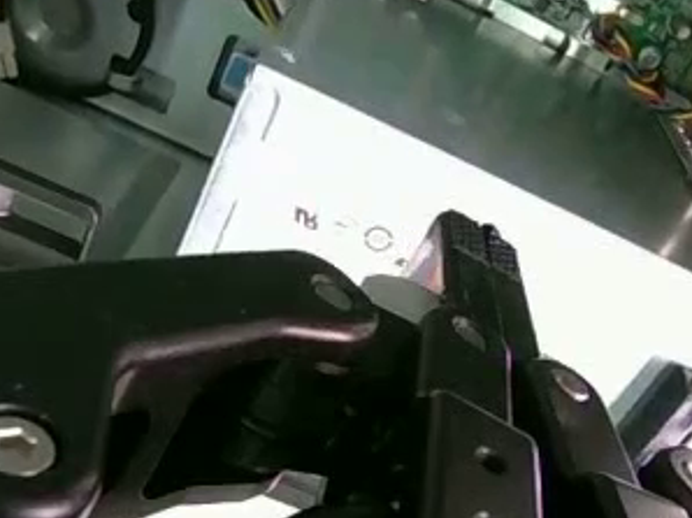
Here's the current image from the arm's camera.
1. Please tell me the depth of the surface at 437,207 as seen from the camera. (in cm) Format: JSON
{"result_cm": 21.1}
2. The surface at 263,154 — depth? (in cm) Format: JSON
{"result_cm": 20.8}
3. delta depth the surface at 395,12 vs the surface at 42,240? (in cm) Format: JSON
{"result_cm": 5.1}
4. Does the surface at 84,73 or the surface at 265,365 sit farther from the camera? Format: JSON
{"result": "surface at 84,73"}
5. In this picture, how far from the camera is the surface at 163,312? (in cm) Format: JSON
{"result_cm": 9.7}
